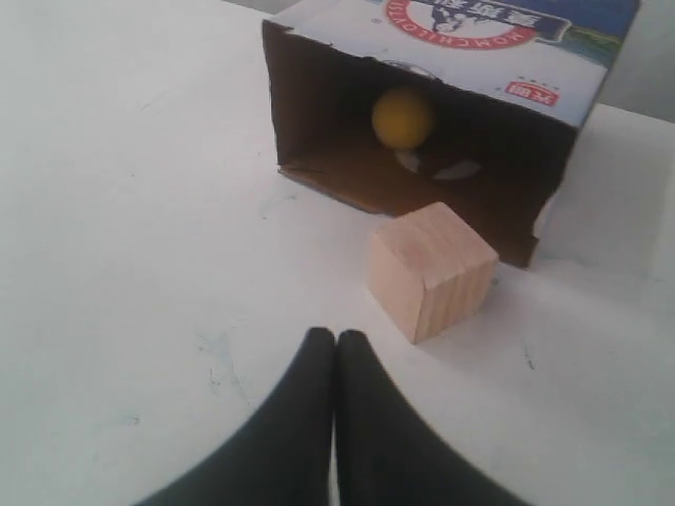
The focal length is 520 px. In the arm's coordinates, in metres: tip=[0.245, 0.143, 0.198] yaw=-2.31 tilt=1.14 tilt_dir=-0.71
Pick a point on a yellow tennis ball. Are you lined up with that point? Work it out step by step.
Yellow tennis ball: at (402, 113)
Where the gripper would land, going straight down: below the picture
Error right in the picture ≈ 0.053 m
Error up in the picture ≈ 0.329 m
Picture right, in the arm's axes = (cos(yaw), sin(yaw)) = (cos(-2.31), sin(-2.31)) = (-0.674, -0.739)
Picture up, in the arm's axes = (-sin(yaw), cos(yaw)) = (0.739, -0.674)
Move = error right × picture right + error up × picture up = 0.053 × (-0.674, -0.739) + 0.329 × (0.739, -0.674) = (0.207, -0.261) m
Goal = tip + move = (0.245, 0.143) + (0.207, -0.261) = (0.452, -0.118) m
Distance to move = √(0.207² + (-0.261)²) = 0.333 m
Lined up (within 0.02 m)? 0.333 ≥ 0.02, so no
